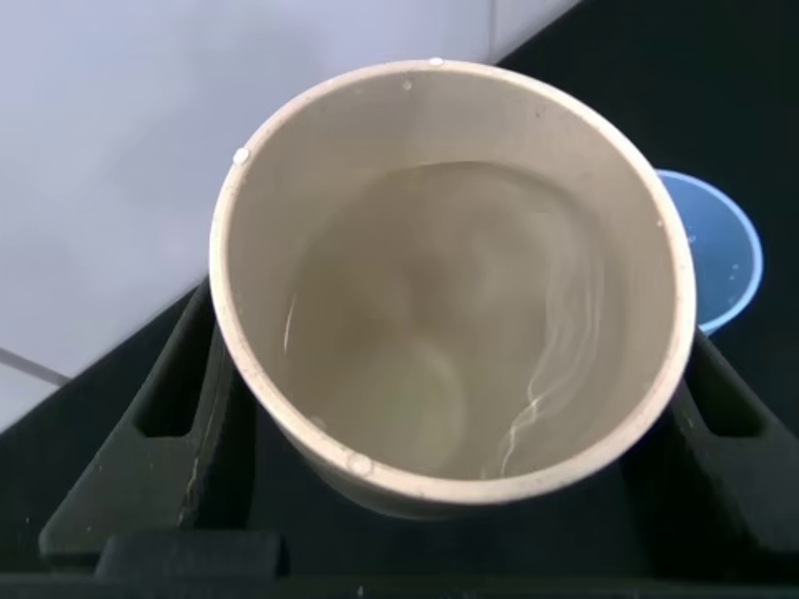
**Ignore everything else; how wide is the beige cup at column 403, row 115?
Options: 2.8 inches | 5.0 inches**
2.8 inches

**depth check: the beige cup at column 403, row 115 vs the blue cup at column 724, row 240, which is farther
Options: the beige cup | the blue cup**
the blue cup

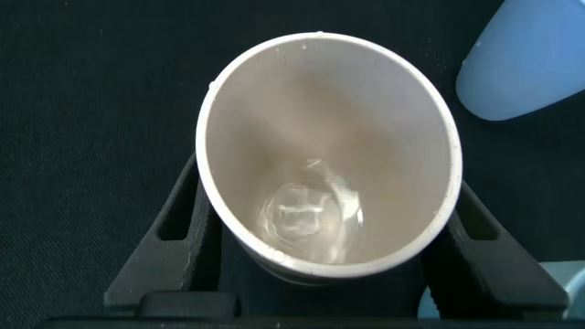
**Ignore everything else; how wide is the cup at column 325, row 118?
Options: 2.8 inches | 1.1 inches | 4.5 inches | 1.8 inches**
2.8 inches

